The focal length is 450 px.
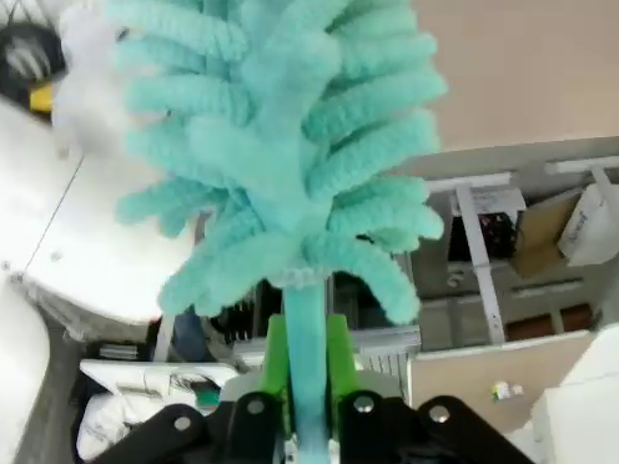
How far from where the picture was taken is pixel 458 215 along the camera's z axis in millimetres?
1799

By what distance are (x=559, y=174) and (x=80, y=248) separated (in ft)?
6.050

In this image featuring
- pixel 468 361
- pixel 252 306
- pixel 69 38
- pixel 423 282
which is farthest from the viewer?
pixel 423 282

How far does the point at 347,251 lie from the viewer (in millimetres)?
100

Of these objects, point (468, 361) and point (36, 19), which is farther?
point (468, 361)

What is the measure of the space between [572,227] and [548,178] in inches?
15.10

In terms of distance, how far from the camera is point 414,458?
0.300 feet

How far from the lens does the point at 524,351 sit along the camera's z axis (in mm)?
1194

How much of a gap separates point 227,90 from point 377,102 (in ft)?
0.100

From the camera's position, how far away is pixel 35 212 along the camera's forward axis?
270mm

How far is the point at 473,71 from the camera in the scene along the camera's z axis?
434 mm

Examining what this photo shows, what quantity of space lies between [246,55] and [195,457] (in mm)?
85

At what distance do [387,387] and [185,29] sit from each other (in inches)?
3.83

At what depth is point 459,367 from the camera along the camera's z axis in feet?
4.185

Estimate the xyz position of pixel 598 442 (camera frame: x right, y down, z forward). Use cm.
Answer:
(106.2, 77.4, 127.9)

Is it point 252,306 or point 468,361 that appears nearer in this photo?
point 468,361

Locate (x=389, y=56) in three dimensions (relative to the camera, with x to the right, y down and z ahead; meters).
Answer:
(0.017, -0.037, 0.090)

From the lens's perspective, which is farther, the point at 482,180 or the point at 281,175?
the point at 482,180

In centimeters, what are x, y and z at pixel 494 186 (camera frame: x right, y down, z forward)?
(76.6, -18.6, 174.4)

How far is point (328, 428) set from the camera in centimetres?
12.2

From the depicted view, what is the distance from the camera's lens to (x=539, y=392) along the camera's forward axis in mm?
1495

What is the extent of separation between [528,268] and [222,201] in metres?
2.309

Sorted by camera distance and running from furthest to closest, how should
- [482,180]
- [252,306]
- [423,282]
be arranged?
[423,282]
[482,180]
[252,306]
